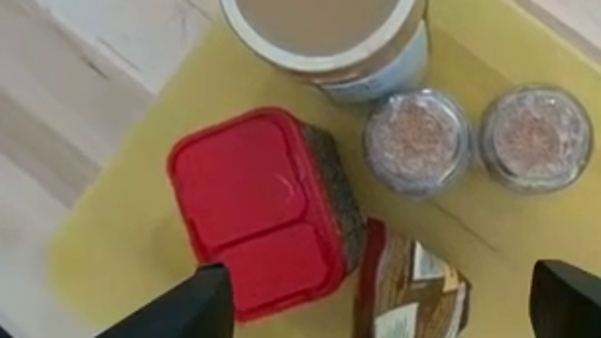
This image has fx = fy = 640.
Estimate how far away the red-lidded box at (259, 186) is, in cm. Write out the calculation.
True span ≈ 6.4 cm
Opposite edges: (234, 119), (304, 302)
Apparent span = sqrt((304 - 234)^2 + (302 - 119)^2) = 196 px
Distance from the camera = focal length * true span / apparent span = 640 * 6.4 / 196 = 20.9 cm
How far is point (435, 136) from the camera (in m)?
0.223
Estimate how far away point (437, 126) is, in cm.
22.3
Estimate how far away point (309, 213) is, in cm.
20.8
